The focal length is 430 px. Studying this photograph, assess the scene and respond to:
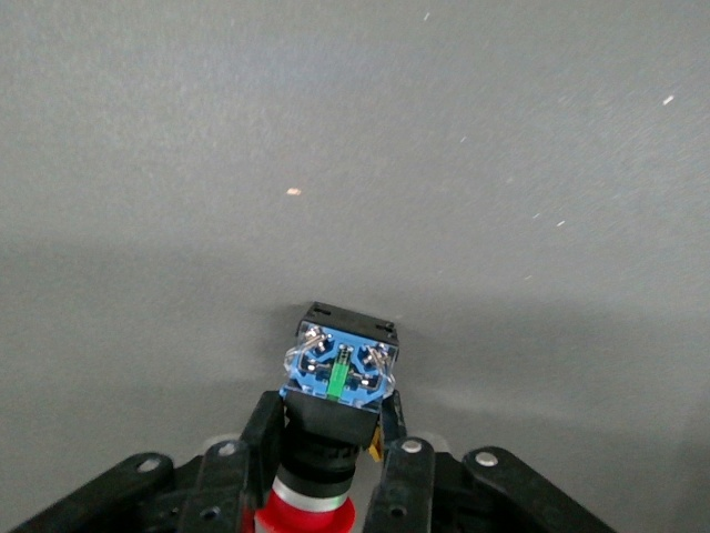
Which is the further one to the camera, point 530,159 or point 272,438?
point 530,159

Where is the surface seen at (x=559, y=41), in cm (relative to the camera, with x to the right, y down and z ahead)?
(7.4, -8.4, 15.6)

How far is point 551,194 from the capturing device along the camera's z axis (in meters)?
0.163

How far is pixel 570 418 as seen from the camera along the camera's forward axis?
176 mm

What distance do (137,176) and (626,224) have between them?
18.9 centimetres

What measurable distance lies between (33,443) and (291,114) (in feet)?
0.566

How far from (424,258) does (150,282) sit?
108 mm

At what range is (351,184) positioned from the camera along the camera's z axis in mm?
164

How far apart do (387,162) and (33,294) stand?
0.150 meters

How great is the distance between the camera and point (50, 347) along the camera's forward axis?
0.568 ft

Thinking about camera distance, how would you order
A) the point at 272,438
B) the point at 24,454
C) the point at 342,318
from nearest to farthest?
the point at 272,438, the point at 342,318, the point at 24,454

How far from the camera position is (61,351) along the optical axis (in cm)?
17.3

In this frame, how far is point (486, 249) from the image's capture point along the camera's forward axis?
167 mm

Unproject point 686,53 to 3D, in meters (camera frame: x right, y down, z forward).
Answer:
(0.120, -0.079, 0.156)

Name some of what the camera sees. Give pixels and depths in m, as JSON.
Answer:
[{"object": "red-capped button", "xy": [338, 371], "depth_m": 0.144}]

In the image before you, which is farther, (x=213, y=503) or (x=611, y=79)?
(x=611, y=79)

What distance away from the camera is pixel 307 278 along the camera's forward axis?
16.9 cm

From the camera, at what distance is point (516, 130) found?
16.0 centimetres
